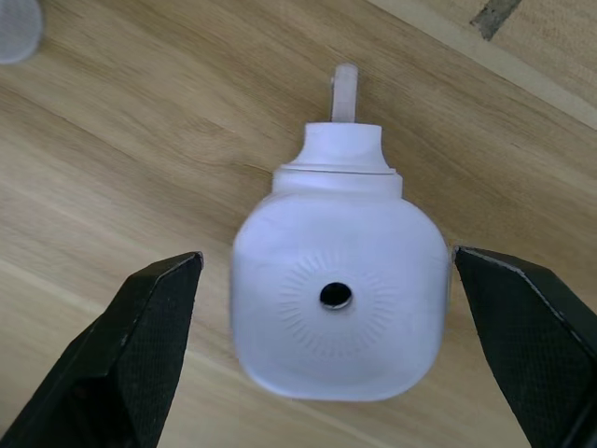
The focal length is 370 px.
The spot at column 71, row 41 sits 0.114 meters from the camera.
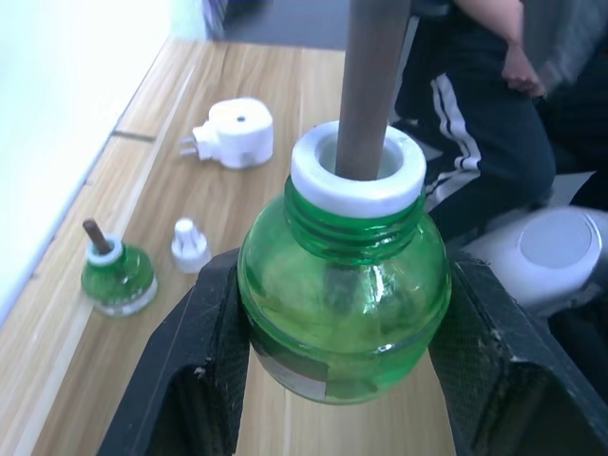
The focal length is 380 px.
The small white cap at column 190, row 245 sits 0.256 meters from the camera.
